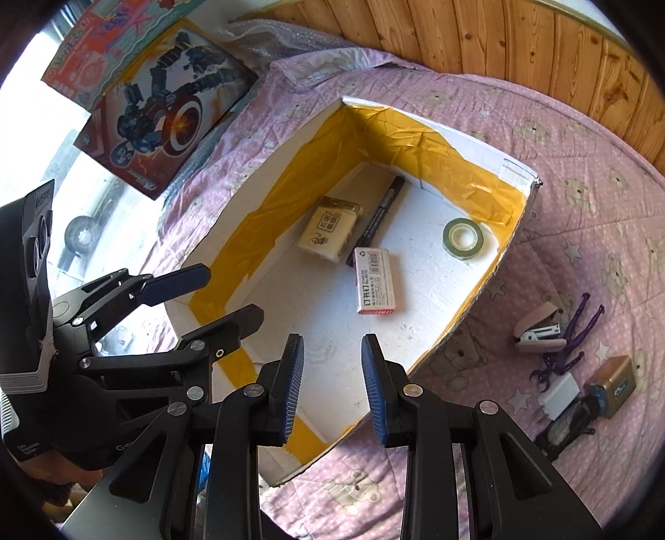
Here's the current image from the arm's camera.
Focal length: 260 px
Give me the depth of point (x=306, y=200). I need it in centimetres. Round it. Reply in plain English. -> The distance between the lens and point (x=306, y=200) is 32 cm.
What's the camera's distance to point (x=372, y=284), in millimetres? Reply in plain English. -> Looking through the camera, point (x=372, y=284) is about 266 mm away.
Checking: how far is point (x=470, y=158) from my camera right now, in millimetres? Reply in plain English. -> The range from the camera to point (x=470, y=158) is 192 mm.
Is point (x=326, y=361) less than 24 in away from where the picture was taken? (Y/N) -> Y.
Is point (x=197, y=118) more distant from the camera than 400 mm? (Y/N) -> Y.
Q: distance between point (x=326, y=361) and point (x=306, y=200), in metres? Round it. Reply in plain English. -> A straight line from point (x=326, y=361) to point (x=306, y=200) would be 0.20 m long.
